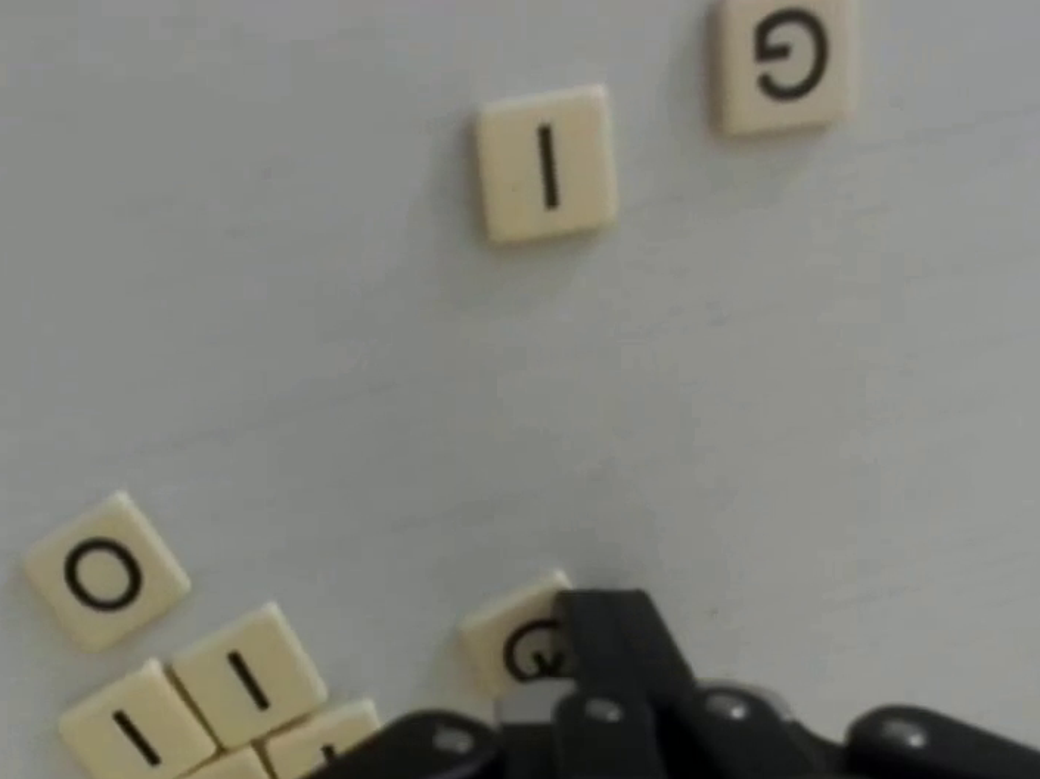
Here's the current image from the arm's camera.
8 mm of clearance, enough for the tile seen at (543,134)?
no
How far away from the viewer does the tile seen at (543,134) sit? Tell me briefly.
Depth: 150 mm.
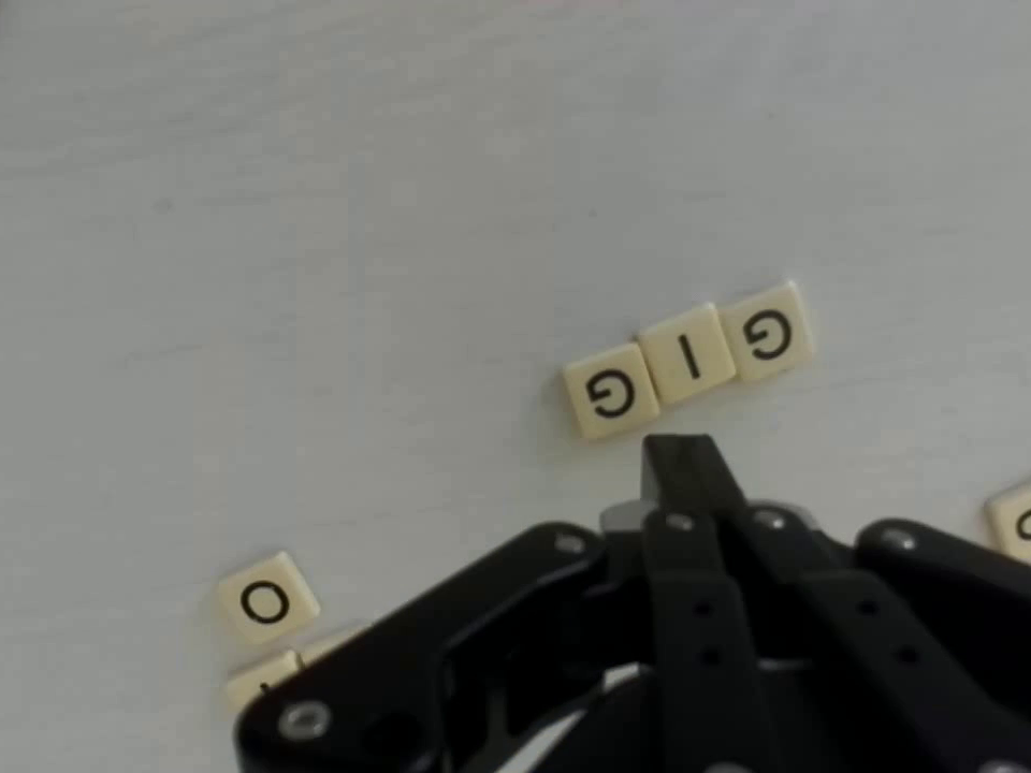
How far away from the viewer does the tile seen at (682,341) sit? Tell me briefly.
Depth: 181 mm.
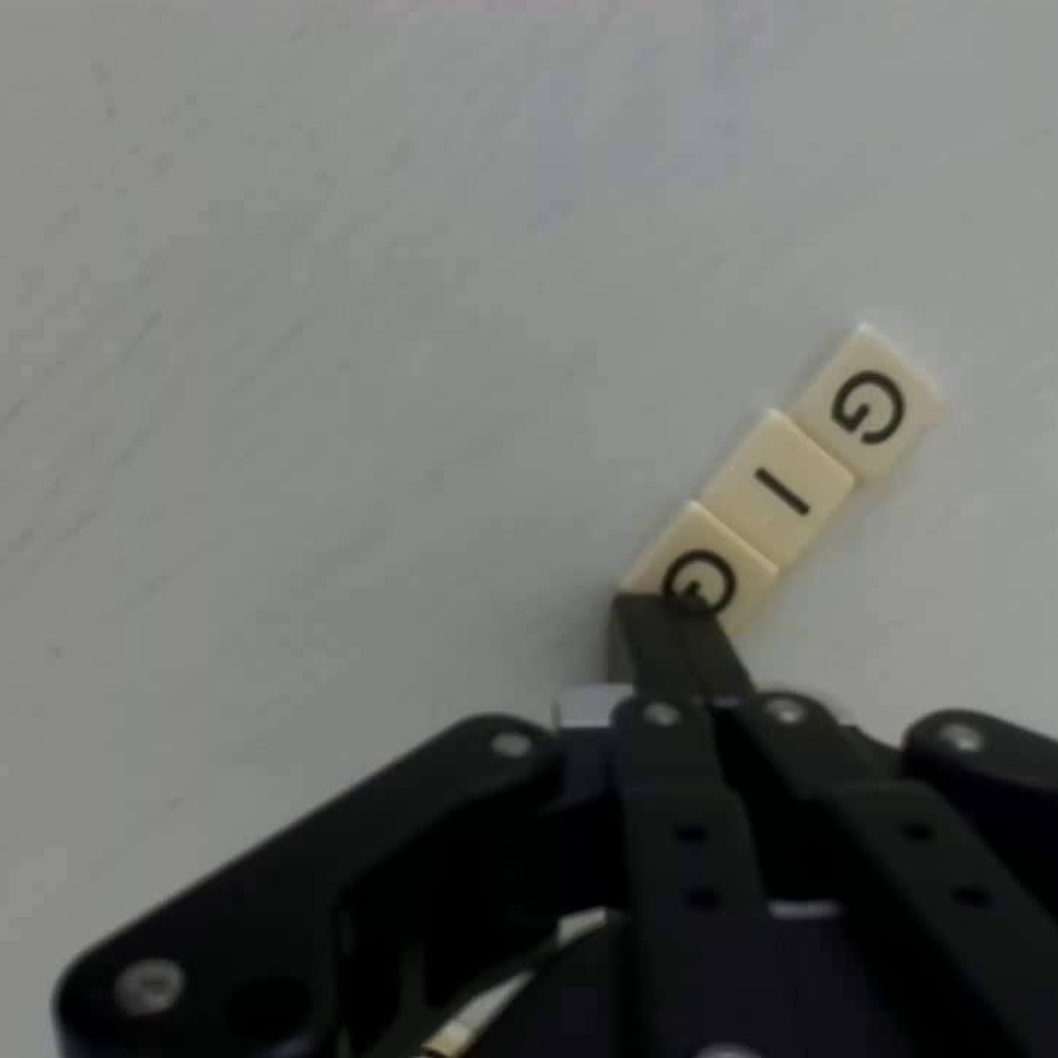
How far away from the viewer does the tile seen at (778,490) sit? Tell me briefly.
Depth: 172 mm.
